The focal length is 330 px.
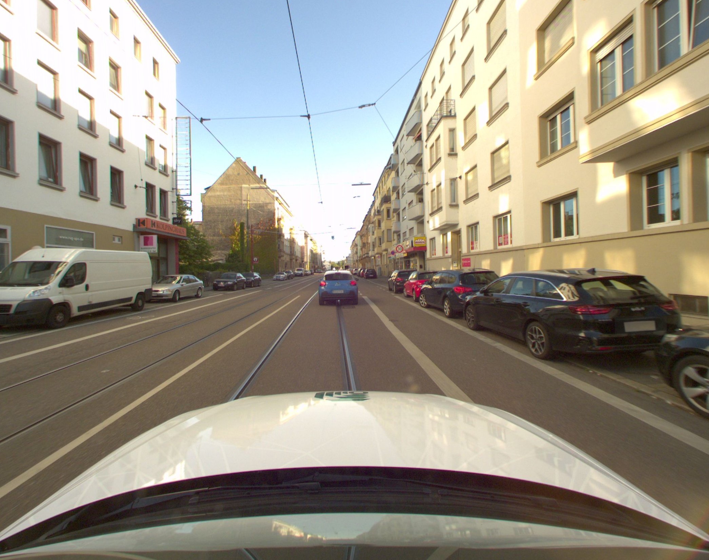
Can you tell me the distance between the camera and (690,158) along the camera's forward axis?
741cm

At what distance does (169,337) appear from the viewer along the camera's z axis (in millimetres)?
7552

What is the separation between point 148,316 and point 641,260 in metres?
14.9

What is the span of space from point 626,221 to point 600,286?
5.33 metres

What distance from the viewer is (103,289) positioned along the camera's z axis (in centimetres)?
1112

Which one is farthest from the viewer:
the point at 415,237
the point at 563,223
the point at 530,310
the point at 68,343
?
the point at 415,237

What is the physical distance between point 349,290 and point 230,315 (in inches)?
185

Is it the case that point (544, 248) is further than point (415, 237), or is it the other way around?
point (415, 237)

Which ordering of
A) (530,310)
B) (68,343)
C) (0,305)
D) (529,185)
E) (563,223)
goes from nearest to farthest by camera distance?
(530,310)
(68,343)
(0,305)
(563,223)
(529,185)

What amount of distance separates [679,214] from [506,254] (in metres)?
7.65

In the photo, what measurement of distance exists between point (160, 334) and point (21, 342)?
9.88ft

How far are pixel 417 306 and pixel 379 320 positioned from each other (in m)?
4.15

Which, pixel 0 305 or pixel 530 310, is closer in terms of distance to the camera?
pixel 530 310

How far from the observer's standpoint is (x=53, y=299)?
906 cm

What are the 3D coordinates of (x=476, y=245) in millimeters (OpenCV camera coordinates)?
(6910, -1951, 19090)

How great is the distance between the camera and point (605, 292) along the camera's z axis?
5186 mm

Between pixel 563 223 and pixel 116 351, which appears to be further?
pixel 563 223

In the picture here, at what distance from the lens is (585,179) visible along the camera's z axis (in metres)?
10.4

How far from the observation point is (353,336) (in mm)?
7449

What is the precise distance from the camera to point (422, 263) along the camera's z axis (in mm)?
31977

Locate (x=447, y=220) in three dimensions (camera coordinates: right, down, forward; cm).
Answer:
(587, -377, 2098)

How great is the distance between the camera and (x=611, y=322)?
4.87m

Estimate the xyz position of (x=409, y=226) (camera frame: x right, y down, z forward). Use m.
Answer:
(5.88, -5.73, 35.59)
